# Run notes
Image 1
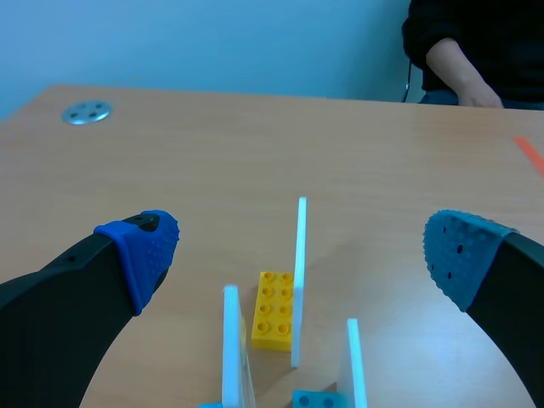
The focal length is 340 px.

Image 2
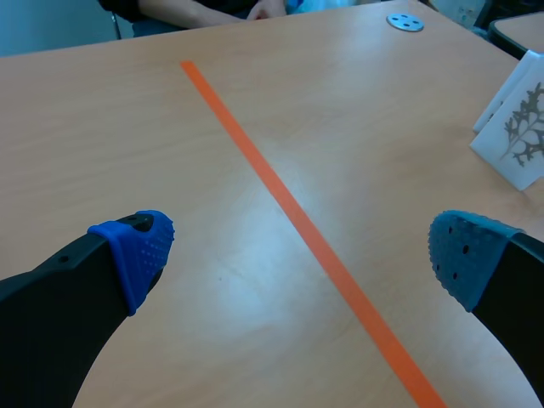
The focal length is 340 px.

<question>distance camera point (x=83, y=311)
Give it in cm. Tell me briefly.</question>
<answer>Close to 7.7 centimetres.</answer>
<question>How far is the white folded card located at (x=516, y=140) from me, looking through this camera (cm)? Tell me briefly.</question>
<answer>That's 40.3 centimetres.</answer>
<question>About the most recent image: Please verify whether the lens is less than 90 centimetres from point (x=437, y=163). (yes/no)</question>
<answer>yes</answer>
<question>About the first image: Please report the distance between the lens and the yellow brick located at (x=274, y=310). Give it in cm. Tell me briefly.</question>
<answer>Close to 26.9 centimetres.</answer>
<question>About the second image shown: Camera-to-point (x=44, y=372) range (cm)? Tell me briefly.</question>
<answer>Estimated at 6.6 centimetres.</answer>
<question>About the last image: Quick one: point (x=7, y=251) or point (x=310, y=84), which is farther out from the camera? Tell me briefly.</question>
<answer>Farther: point (x=310, y=84)</answer>
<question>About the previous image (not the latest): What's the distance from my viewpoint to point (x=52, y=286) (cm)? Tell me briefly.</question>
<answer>It's about 6.6 centimetres away.</answer>
